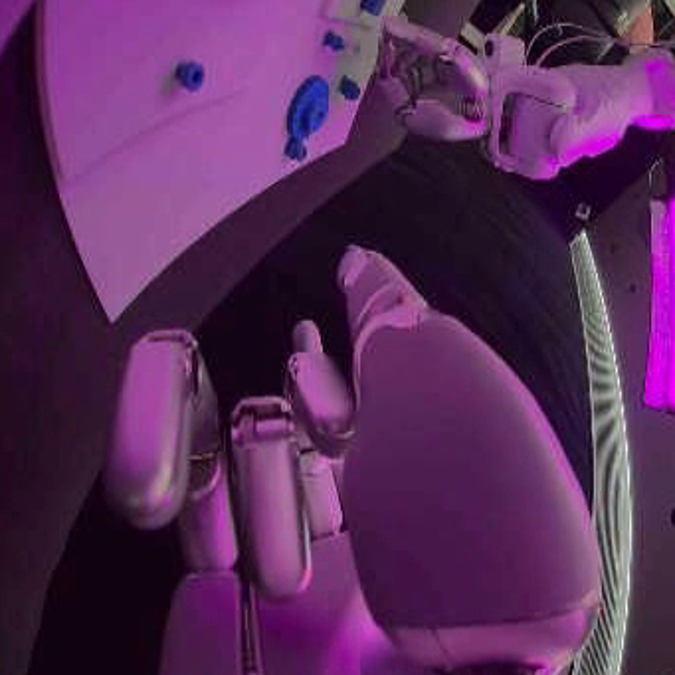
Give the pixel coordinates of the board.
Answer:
(155, 117)

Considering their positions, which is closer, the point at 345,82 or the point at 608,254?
the point at 345,82

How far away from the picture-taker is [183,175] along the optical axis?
0.180 m

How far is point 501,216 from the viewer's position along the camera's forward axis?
1584 millimetres

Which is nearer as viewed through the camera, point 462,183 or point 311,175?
point 311,175

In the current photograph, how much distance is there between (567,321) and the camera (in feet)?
4.598

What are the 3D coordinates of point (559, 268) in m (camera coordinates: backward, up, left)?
(-1.722, 0.524, -1.820)

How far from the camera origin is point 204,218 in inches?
9.28

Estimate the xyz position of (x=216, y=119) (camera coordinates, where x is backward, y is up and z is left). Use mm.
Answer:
(-175, 133, 96)

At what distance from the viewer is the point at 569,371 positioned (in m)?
1.185

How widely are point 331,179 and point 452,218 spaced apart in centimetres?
108.7

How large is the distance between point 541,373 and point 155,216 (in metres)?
1.482

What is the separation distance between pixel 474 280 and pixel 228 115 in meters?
1.245

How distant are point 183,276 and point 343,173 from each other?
0.368m

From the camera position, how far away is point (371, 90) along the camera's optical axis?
0.363m

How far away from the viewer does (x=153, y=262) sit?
0.201 m

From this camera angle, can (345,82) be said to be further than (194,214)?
Yes

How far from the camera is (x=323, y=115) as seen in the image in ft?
0.876
